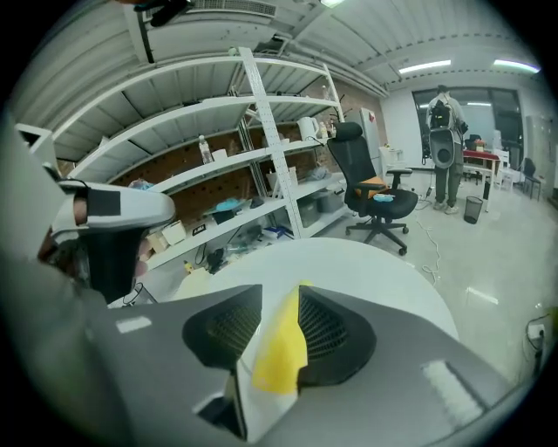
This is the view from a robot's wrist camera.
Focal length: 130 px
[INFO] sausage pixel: Not in view.
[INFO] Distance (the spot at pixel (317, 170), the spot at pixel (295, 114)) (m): 0.75
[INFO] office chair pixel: (375, 196)
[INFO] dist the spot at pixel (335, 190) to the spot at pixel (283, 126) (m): 1.09
